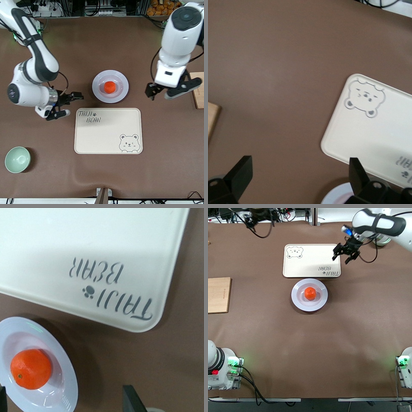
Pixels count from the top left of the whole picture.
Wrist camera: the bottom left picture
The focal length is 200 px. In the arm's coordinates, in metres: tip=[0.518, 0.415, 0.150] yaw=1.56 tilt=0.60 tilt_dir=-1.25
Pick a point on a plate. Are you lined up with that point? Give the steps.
Plate: at (66, 397)
Spot straight below the gripper: (125, 331)
Offset right in the image ≈ -0.088 m
Offset up in the image ≈ -0.133 m
Image right, in the arm's axes = (cos(yaw), sin(yaw)) = (cos(1.56), sin(1.56)) = (0.011, 1.000)
Image up, in the arm's axes = (-sin(yaw), cos(yaw)) = (-1.000, 0.011)
Move = offset right × image right + offset up × image up = -0.088 × (0.011, 1.000) + (-0.133) × (-1.000, 0.011) = (0.132, -0.089) m
Goal = tip + move = (0.518, 0.415) + (0.132, -0.089) = (0.650, 0.326) m
Length of the move = √(0.132² + (-0.089)²) = 0.159 m
Lined up (within 0.02 m)? 0.159 ≥ 0.02, so no
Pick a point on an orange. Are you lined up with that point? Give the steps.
Orange: at (31, 368)
Spot straight below the gripper: (125, 331)
Offset right in the image ≈ -0.144 m
Offset up in the image ≈ -0.080 m
Image right, in the arm's axes = (cos(yaw), sin(yaw)) = (cos(1.56), sin(1.56)) = (0.011, 1.000)
Image up, in the arm's axes = (-sin(yaw), cos(yaw)) = (-1.000, 0.011)
Move = offset right × image right + offset up × image up = -0.144 × (0.011, 1.000) + (-0.080) × (-1.000, 0.011) = (0.078, -0.145) m
Goal = tip + move = (0.518, 0.415) + (0.078, -0.145) = (0.596, 0.270) m
Length of the move = √(0.078² + (-0.145)²) = 0.165 m
Lined up (within 0.02 m)? 0.165 ≥ 0.02, so no
